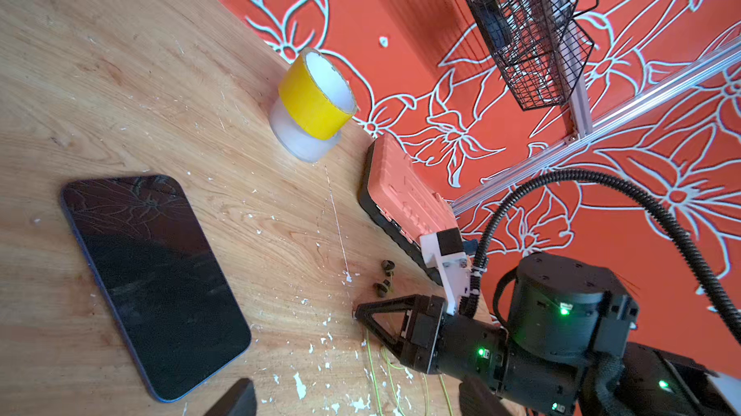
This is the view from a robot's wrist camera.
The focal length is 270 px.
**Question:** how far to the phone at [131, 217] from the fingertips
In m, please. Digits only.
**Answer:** 0.197

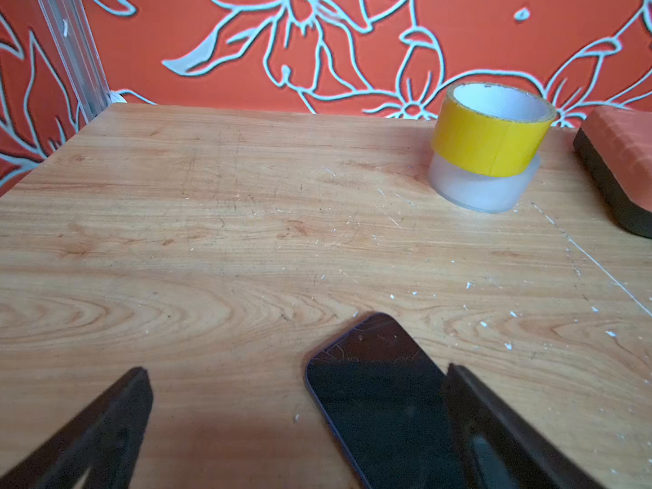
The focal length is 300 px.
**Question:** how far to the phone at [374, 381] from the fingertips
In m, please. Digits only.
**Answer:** 0.105

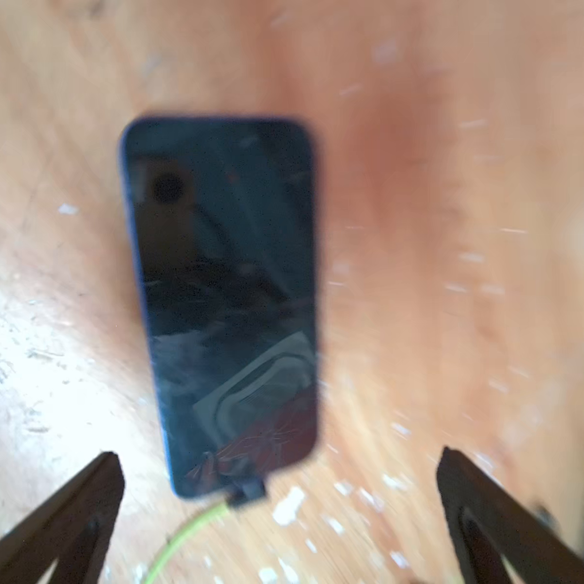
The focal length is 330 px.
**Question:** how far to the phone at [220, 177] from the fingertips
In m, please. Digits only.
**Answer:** 0.097

